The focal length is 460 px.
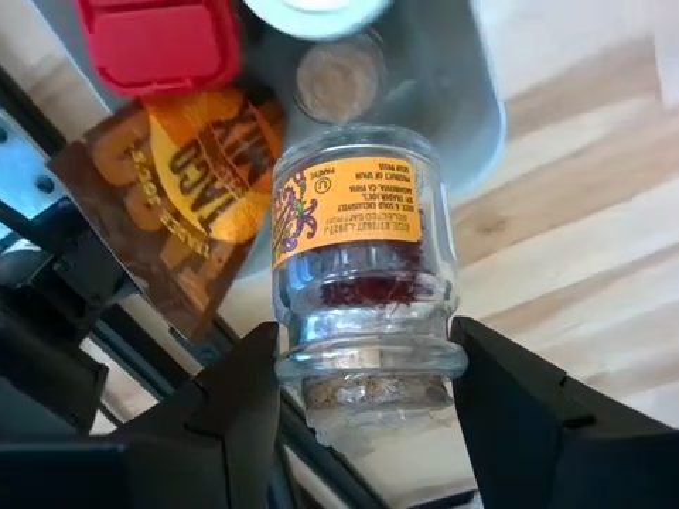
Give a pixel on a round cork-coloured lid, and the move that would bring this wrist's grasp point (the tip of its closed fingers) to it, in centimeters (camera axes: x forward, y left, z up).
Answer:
(338,78), offset (6.1, 0.6, 8.6)

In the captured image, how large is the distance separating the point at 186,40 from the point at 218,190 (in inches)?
2.35

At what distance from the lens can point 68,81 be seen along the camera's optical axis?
22.9 cm

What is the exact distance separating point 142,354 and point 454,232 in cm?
22.4

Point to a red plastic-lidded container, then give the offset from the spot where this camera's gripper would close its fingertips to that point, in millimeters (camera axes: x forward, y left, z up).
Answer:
(159,40), offset (33, 62, 88)

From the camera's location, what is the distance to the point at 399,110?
233mm

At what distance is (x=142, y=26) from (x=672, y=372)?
1.293ft

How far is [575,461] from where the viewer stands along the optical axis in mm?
59

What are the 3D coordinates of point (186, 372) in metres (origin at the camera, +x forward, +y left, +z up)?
(0.332, 0.113, -0.087)

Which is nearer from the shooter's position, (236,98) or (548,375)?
(548,375)

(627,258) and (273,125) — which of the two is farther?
(627,258)

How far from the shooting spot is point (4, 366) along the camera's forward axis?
5.70 inches

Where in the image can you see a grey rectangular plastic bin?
(464,105)

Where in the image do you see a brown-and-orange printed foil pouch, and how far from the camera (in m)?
[181,191], 0.170 m

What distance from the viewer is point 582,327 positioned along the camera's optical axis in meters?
0.315

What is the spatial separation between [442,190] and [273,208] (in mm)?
38

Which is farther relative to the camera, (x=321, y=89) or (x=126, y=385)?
(x=126, y=385)

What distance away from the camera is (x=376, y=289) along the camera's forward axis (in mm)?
87

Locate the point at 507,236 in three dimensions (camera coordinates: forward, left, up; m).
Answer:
(0.278, -0.100, 0.010)

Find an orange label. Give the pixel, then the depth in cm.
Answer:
[358,205], 9.2 cm

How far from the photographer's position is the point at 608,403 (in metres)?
0.067

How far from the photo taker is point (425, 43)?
0.706 feet
